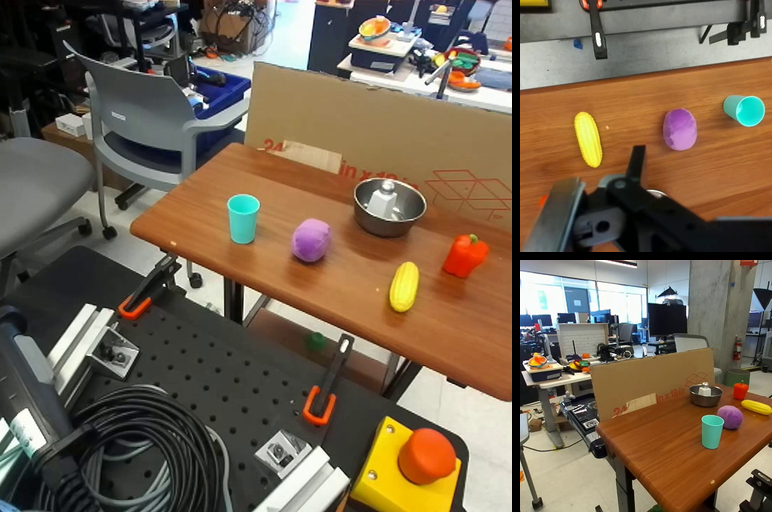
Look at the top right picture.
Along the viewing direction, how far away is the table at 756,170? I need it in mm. 548 millimeters
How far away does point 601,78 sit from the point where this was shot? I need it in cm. 117.4 centimeters
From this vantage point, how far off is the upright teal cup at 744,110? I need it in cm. 45.8 centimeters
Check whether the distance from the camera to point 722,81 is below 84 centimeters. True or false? True
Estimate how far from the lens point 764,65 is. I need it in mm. 503 millimeters
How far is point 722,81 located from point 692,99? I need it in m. 0.065 meters
